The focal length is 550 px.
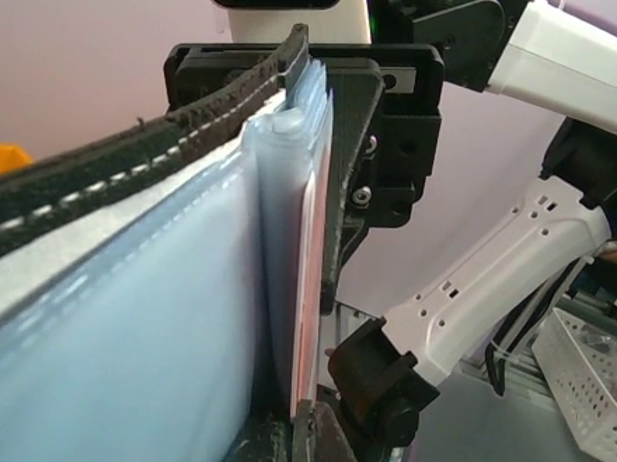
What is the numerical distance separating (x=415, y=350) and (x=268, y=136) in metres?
0.394

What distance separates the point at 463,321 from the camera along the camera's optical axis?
44.3 centimetres

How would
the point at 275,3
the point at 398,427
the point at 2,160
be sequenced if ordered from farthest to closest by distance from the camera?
the point at 2,160, the point at 398,427, the point at 275,3

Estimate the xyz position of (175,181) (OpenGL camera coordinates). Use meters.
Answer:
(-0.016, 0.006, -0.064)

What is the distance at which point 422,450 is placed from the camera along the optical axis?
605 millimetres

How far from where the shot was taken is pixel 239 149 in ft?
0.252

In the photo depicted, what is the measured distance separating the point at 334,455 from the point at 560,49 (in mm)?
316

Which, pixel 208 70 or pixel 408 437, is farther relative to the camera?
pixel 408 437

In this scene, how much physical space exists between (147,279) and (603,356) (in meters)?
1.037

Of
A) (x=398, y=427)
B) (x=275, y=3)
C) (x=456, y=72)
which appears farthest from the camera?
(x=398, y=427)

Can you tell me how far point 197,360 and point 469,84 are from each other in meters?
0.268

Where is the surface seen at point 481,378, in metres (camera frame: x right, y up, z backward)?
(0.250, -0.214, -0.798)

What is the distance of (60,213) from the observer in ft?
0.163

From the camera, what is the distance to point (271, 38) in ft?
0.654

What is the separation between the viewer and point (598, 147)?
42.8 cm

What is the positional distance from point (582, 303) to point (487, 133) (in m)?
0.763

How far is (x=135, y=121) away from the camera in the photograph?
2.346 feet

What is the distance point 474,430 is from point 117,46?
2.149 feet

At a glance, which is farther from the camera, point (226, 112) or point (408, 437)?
point (408, 437)

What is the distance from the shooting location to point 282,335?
0.296ft

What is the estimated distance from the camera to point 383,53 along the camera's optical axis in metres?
0.198

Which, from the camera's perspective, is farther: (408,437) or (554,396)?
(554,396)

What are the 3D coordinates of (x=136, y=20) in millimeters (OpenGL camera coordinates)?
(-212, 260, -669)
